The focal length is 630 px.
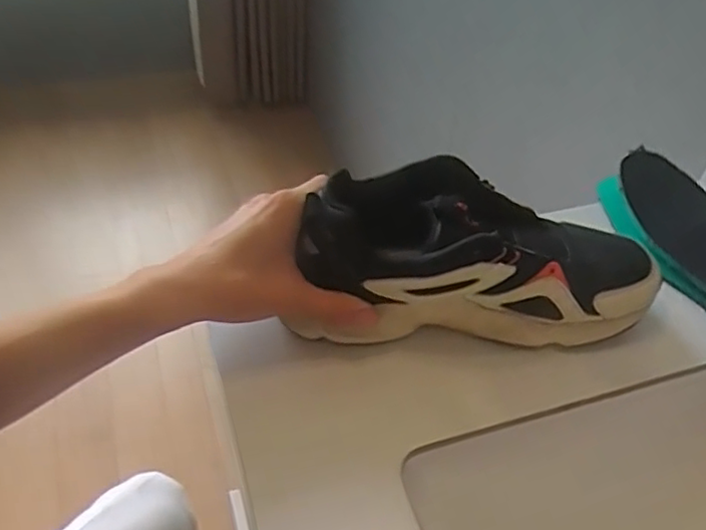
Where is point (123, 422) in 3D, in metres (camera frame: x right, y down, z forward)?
(-0.441, 0.302, 1.219)

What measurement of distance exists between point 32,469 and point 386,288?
3.571 feet

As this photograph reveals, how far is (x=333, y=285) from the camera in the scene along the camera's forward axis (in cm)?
42.2

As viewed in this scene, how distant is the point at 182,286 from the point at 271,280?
0.056 m

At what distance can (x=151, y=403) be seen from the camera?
121.1cm

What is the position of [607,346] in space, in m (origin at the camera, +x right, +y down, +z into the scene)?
(0.193, 0.062, 0.482)

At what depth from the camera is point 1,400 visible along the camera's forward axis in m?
0.384

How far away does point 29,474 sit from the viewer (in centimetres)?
121.0

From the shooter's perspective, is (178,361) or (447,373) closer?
(447,373)

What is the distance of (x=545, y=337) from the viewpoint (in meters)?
0.464

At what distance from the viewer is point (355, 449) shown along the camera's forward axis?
41.2 centimetres

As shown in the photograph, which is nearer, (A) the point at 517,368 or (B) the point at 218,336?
(B) the point at 218,336

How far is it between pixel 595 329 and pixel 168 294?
11.87 inches

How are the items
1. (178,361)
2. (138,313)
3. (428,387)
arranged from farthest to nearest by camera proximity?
(178,361) > (428,387) > (138,313)

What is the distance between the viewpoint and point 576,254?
1.479 ft

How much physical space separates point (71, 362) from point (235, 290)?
0.359ft

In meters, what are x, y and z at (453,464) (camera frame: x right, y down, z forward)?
(0.067, 0.133, 0.424)

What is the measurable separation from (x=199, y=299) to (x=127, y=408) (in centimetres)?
92.3

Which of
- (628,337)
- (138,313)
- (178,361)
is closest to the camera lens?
(138,313)

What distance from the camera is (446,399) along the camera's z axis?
433mm

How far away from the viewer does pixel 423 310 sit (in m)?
0.443

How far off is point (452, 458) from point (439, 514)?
0.037 meters

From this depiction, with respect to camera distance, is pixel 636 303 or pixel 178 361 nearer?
pixel 636 303
